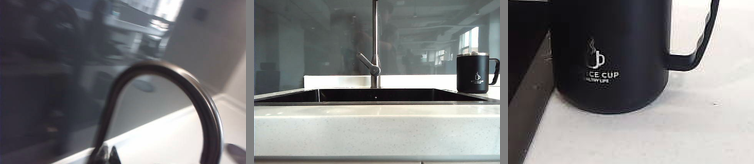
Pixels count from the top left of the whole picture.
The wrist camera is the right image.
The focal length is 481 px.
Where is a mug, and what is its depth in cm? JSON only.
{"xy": [609, 22], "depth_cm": 28.9}
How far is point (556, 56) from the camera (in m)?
0.321
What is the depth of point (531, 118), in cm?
31.1
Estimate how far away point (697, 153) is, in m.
0.285
